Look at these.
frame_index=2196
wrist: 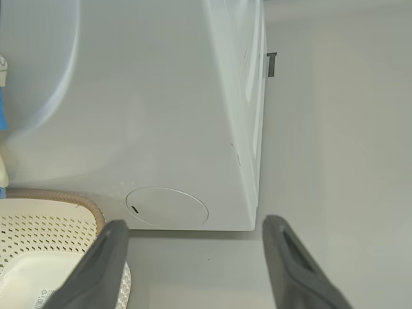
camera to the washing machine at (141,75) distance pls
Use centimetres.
29.1 cm
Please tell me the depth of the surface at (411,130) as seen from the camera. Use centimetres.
57.4 cm
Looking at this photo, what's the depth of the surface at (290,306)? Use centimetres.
8.3 cm
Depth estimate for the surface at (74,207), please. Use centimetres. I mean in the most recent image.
43.0 cm
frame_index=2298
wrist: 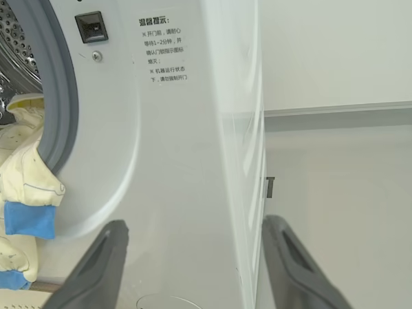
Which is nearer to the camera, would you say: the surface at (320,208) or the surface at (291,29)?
The surface at (320,208)
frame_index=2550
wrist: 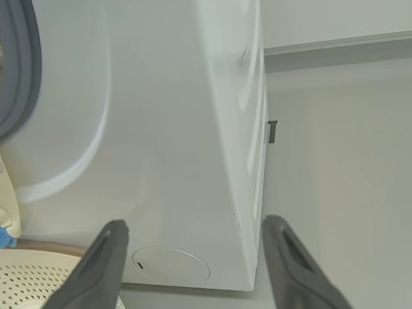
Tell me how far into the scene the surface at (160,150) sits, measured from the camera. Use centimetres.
31.9 cm
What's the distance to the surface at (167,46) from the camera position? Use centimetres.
25.5 cm
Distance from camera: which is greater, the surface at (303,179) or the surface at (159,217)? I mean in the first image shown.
The surface at (303,179)
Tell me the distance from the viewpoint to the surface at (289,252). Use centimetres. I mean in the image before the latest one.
9.3 cm
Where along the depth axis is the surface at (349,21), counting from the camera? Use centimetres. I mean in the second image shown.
84.5 cm
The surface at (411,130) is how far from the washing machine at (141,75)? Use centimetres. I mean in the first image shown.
48.1 cm
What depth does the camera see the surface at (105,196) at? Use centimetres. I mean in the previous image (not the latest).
38.2 cm
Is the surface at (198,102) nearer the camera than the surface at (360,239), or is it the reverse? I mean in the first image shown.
The surface at (198,102)
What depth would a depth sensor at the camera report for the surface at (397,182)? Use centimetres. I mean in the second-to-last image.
79.9 cm
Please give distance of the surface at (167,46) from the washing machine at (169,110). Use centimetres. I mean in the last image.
5.2 cm
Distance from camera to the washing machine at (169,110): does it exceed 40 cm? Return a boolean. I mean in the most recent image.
False
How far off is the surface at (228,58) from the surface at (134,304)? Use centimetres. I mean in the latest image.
40.8 cm
